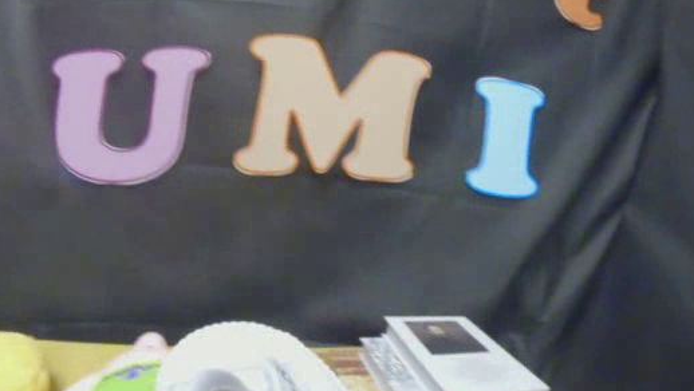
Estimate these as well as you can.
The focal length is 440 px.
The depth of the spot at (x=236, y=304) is 90 centimeters.
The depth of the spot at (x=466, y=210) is 98 centimeters.
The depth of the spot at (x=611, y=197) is 100 centimeters.
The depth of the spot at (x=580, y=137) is 98 centimeters.
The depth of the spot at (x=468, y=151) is 97 centimeters.
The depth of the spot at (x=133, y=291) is 84 centimeters.
